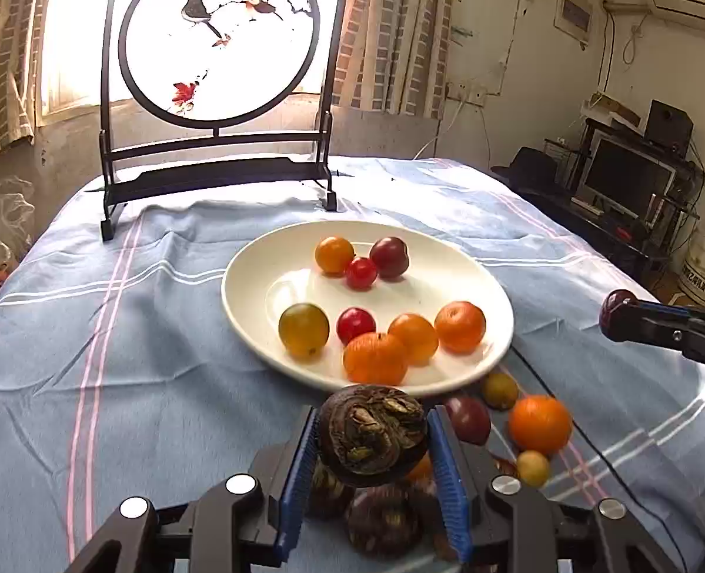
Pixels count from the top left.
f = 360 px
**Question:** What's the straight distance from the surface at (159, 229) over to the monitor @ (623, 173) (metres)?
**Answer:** ~1.720m

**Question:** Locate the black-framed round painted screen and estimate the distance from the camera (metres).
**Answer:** (217, 41), 0.408m

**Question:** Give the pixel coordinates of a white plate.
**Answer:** (259, 270)

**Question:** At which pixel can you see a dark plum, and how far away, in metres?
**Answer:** (389, 256), 0.359m

